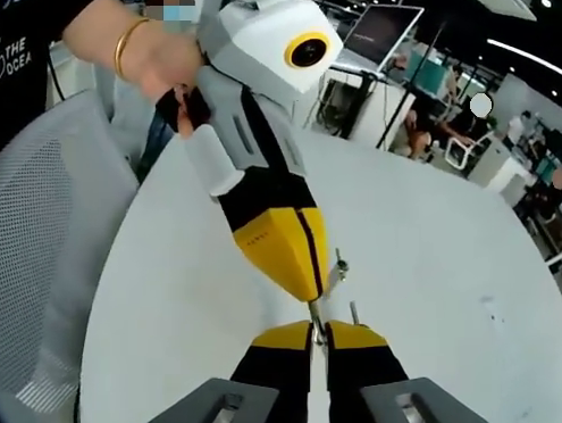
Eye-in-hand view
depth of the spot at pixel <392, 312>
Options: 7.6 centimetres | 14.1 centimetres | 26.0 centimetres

26.0 centimetres

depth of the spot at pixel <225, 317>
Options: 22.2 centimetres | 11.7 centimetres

22.2 centimetres

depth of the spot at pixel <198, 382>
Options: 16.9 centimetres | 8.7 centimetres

16.9 centimetres

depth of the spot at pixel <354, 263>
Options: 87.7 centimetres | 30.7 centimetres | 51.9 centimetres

30.7 centimetres

